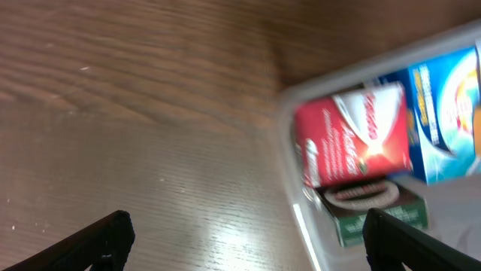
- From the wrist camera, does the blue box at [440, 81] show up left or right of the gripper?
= right
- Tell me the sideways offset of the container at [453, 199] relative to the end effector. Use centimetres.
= right 20.4
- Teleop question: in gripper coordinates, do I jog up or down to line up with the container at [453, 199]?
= down
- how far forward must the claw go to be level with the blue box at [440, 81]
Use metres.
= 0.122
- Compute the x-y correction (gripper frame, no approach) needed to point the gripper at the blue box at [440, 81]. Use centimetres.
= right 15.8, up 2.7
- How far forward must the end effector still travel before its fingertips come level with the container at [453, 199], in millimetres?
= 113
